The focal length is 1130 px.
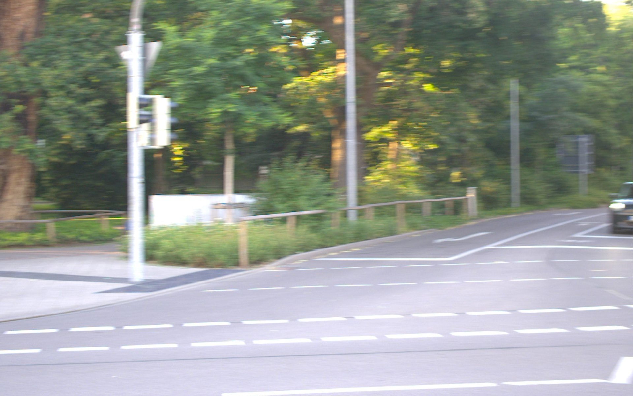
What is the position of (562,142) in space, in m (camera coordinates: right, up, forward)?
(14.45, 3.00, 65.89)

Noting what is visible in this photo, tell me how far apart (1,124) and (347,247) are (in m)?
12.1

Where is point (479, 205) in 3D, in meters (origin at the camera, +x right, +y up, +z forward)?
(5.89, -0.41, 40.24)

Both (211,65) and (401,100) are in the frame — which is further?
(401,100)

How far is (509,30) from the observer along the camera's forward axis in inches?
1467

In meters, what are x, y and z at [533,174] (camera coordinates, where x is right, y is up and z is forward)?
(10.95, 0.98, 56.44)

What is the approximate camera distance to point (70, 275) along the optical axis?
20.9 metres

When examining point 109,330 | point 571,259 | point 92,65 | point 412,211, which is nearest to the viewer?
point 109,330

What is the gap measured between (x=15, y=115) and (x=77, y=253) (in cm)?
395

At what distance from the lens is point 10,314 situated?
50.5 ft

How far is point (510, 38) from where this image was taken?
3743cm

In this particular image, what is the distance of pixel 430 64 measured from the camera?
1455 inches

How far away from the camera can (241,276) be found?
804 inches

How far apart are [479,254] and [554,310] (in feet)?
33.1

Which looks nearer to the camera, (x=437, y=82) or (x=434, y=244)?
(x=434, y=244)

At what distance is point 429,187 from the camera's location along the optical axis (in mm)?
41294

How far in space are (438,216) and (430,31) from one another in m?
5.89

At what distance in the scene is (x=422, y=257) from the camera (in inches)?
941

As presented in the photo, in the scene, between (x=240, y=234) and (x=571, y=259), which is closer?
(x=571, y=259)

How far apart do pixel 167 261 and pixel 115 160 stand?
122 ft

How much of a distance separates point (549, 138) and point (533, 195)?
1069cm

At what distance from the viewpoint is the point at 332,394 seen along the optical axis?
29.1ft

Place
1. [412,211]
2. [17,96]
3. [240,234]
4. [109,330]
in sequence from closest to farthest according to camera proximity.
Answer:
[109,330]
[240,234]
[17,96]
[412,211]
